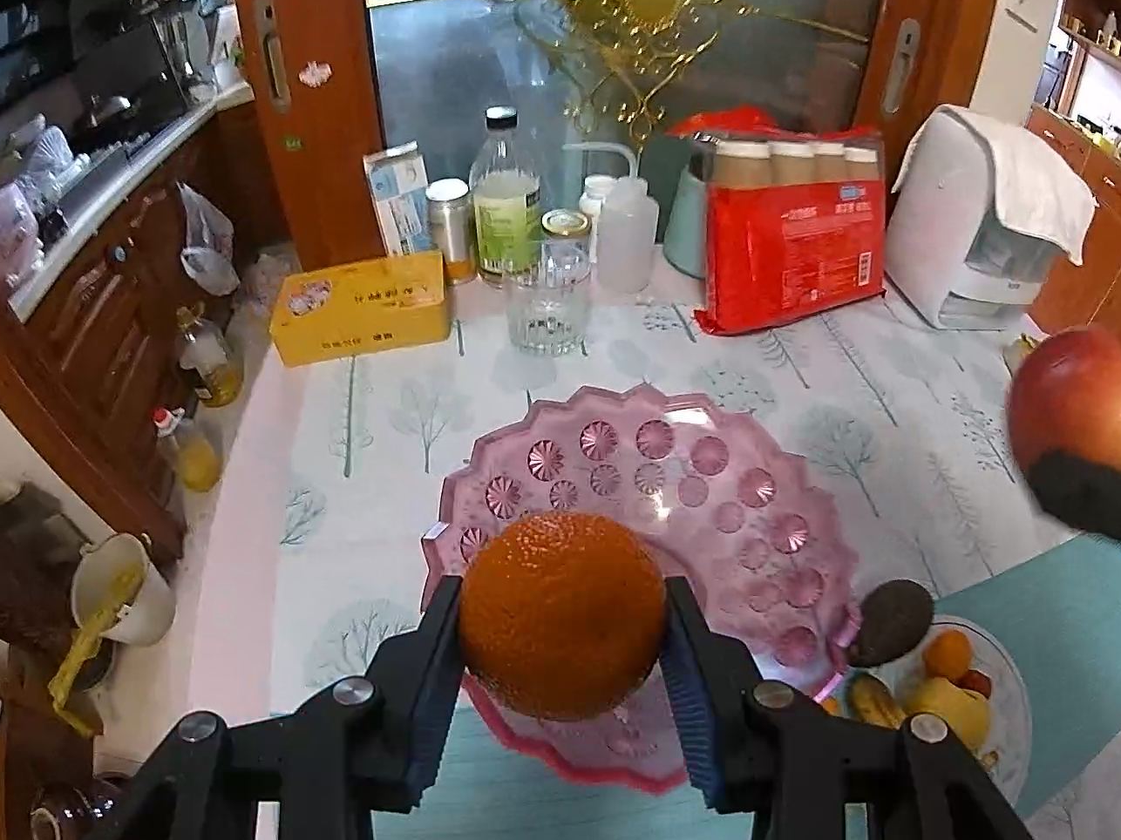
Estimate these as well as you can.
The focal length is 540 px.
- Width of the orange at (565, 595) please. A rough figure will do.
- About 4 cm
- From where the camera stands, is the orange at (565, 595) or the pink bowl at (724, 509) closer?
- The orange
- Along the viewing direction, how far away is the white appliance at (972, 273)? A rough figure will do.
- About 48 cm
